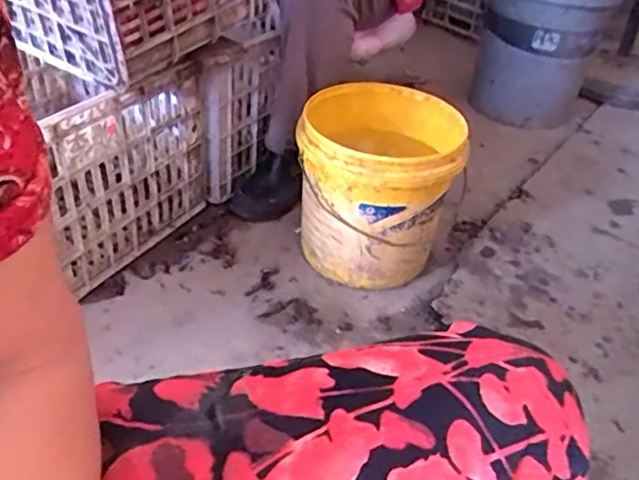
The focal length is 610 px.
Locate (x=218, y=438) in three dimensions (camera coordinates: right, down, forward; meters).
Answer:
(-0.046, 0.090, 0.279)

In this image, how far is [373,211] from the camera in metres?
0.94

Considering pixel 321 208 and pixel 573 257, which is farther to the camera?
pixel 573 257

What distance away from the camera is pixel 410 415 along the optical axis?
0.27 meters

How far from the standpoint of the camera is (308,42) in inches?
43.15

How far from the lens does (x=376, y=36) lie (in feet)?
4.49

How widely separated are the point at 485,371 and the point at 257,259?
0.83 metres

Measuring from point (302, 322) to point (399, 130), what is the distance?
1.312 feet

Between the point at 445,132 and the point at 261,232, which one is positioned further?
the point at 261,232

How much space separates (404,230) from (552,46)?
78.7cm

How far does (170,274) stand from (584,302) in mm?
697

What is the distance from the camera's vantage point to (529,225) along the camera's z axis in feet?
3.94

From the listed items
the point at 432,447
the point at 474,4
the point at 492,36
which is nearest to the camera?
the point at 432,447

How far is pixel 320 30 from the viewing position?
107.3 centimetres

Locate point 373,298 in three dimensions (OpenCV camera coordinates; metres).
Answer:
(0.090, 0.099, 1.033)

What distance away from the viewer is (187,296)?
3.294 ft

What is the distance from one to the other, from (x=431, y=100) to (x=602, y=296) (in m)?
0.44

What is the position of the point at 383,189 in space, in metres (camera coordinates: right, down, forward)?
(0.096, -0.075, 0.910)

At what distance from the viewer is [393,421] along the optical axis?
0.27 metres

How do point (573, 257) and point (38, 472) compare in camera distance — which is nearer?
point (38, 472)

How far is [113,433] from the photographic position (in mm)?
289

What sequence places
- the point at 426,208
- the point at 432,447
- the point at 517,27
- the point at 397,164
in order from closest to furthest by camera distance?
1. the point at 432,447
2. the point at 397,164
3. the point at 426,208
4. the point at 517,27

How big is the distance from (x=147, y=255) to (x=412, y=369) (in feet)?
2.81
